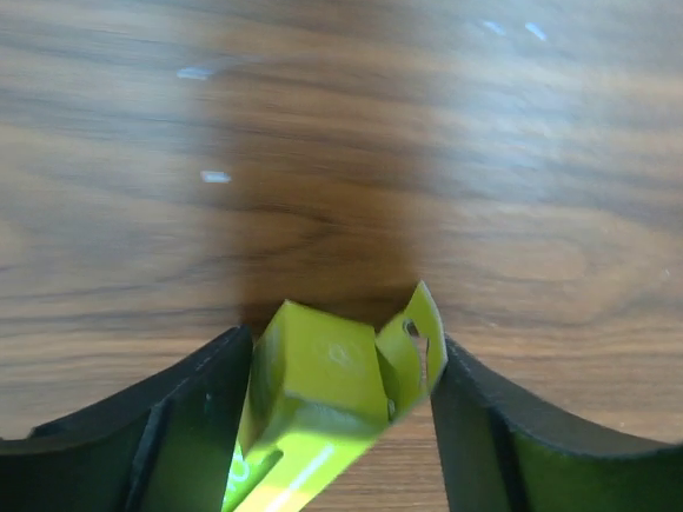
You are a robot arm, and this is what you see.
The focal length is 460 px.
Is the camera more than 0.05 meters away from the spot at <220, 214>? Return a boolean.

True

